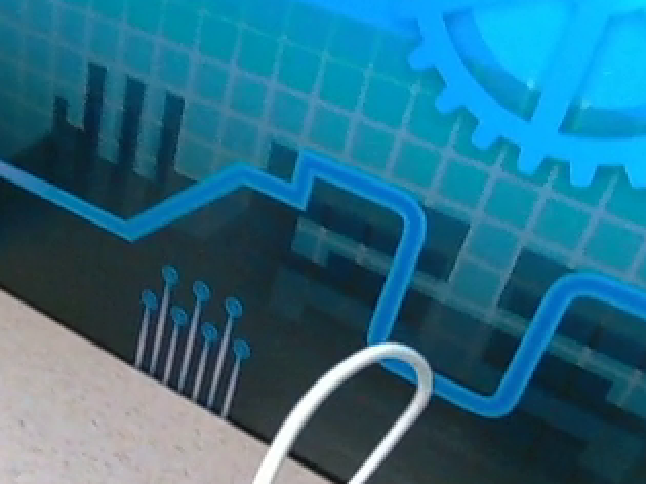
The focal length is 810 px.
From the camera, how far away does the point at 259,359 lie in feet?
2.47

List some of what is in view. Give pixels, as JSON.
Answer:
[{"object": "thin white cable", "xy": [279, 448]}]

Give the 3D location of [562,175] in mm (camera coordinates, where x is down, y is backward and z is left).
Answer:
(-44, -586, -163)

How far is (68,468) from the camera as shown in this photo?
2.235 ft

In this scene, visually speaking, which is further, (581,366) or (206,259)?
(206,259)

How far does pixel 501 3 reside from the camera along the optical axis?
568 millimetres

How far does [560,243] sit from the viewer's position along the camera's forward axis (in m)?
0.60

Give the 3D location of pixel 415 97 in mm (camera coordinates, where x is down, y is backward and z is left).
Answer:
(-103, -613, -65)

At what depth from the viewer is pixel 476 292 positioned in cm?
63.8

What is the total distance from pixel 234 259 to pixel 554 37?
1.048ft

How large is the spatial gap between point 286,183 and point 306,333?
0.447 ft

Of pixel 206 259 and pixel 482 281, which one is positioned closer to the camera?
pixel 482 281

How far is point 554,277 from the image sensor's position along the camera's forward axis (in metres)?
0.61

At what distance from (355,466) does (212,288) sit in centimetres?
21.4

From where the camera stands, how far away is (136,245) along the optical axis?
774 mm

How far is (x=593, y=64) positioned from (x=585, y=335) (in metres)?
0.19

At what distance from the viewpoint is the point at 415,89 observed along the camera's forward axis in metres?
0.61

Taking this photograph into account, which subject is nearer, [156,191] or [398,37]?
[398,37]
